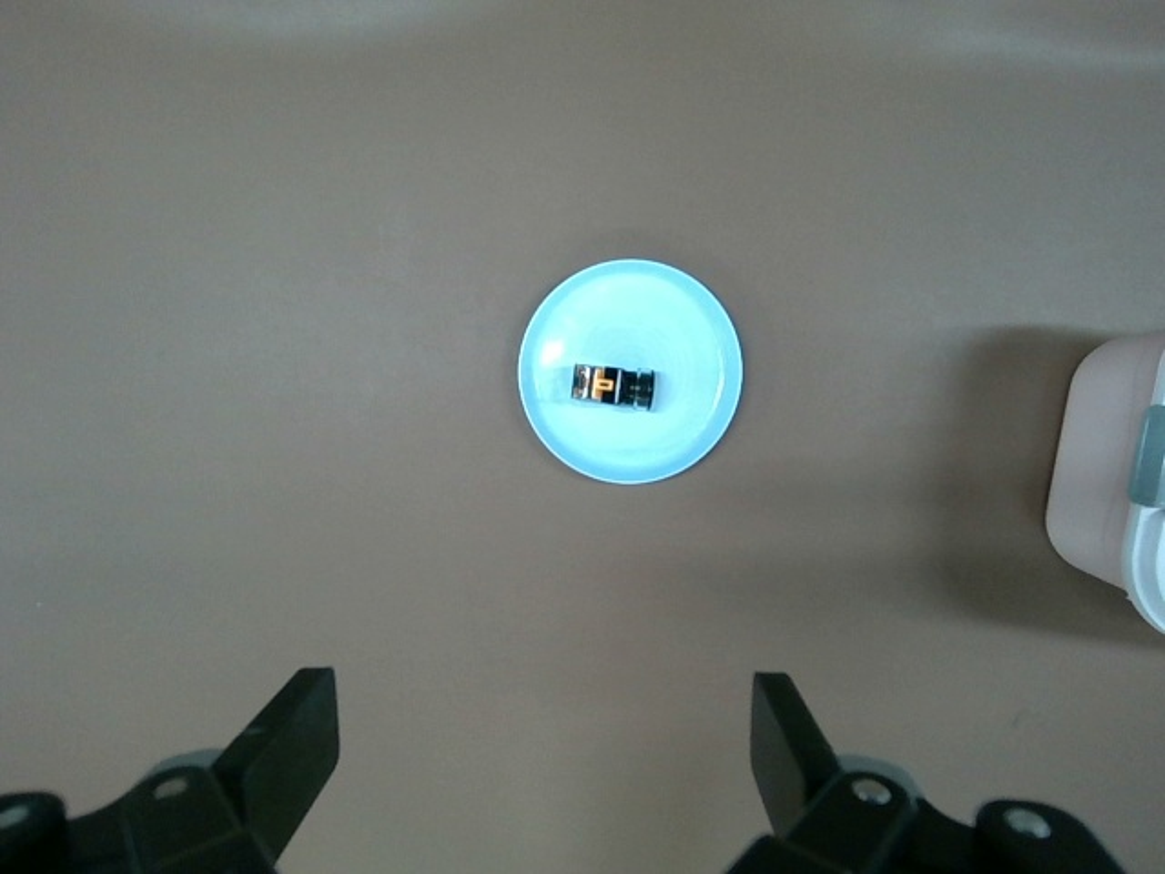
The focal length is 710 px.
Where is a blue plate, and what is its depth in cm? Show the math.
Position in the image: (621, 314)
Edge pixels: (519, 372), (741, 372)
Size in pixels = 741 − 519 = 222 px
True size ≈ 18.7 cm
Distance from the camera = focal length × true size ÷ size in pixels = 710 × 18.7 ÷ 222 = 59.8 cm
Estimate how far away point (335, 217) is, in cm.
60.6
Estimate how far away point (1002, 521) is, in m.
0.603
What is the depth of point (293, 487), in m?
0.623
